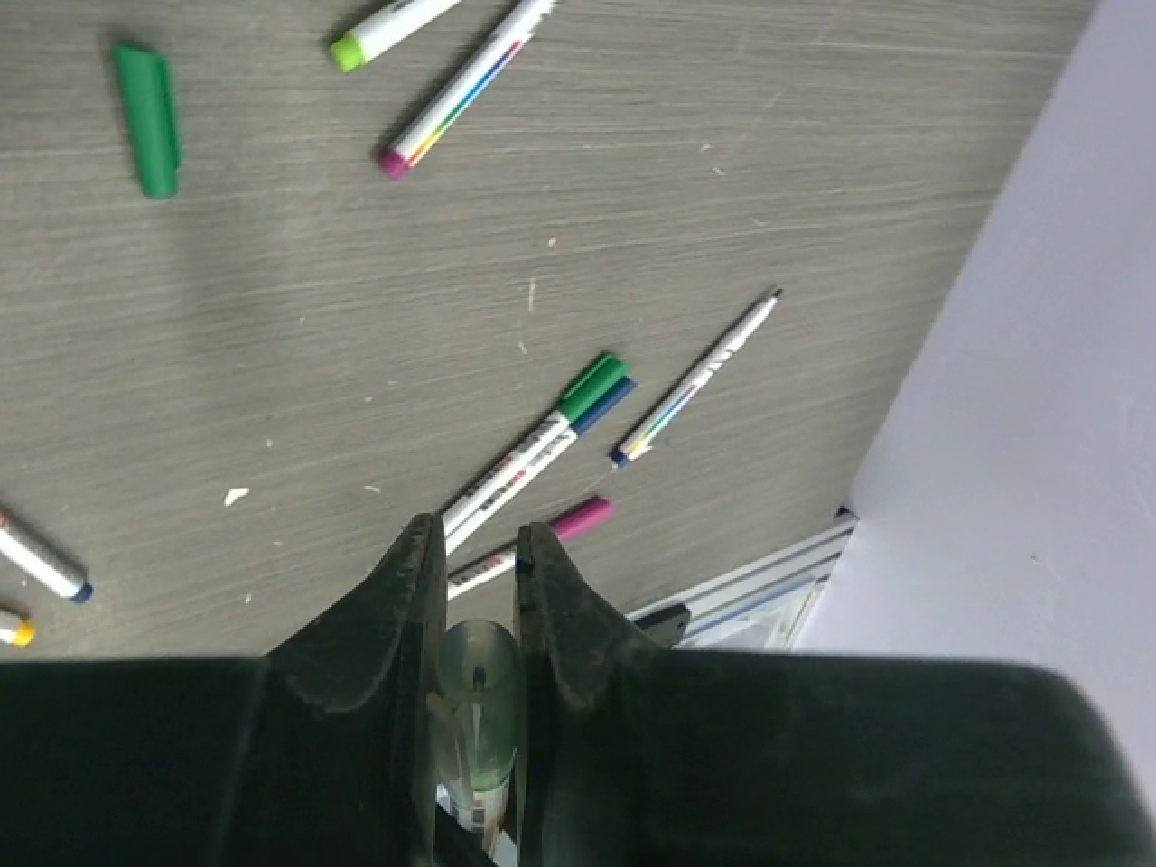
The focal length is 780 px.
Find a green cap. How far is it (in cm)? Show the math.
Pixel: (143, 64)
Edges: (138, 48), (166, 197)
Size in pixels = sqrt((166 - 138)^2 + (197 - 48)^2) = 152 px
Physical size: about 4.1 cm
Distance = focal length * physical size / size in pixels = 780 * 4.1 / 152 = 21.0 cm
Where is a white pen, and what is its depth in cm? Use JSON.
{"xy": [409, 149], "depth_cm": 26.7}
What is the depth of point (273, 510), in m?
0.339
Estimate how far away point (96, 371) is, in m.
0.263
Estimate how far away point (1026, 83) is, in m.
0.460
